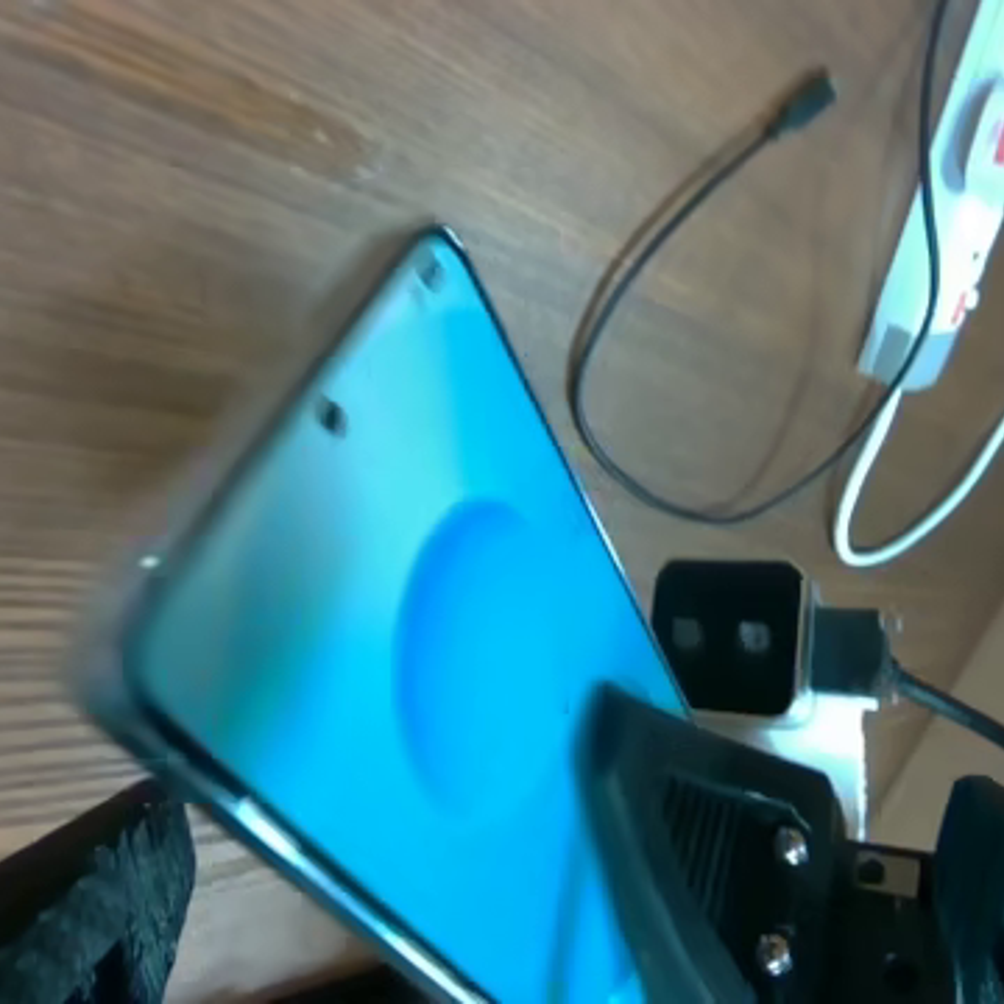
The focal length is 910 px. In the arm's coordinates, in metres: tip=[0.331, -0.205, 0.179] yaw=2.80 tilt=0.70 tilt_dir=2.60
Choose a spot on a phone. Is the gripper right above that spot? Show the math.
Phone: pixel (366, 626)
Spot straight below the gripper: (457, 713)
Error right in the image ≈ -0.009 m
Error up in the image ≈ 0.018 m
Image right, in the arm's axes = (cos(yaw), sin(yaw)) = (cos(2.80), sin(2.80)) = (-0.942, 0.335)
Image up, in the arm's axes = (-sin(yaw), cos(yaw)) = (-0.335, -0.942)
Move = error right * image right + error up * image up = -0.009 * (-0.942, 0.335) + 0.018 * (-0.335, -0.942) = (0.002, -0.020) m
New position = tip + move = (0.331, -0.205) + (0.002, -0.020) = (0.333, -0.225) m
Length of the move = sqrt(0.002^2 + (-0.020)^2) = 0.02010 m
Lined up (within 0.02 m)? 0.02010 >= 0.02, so no
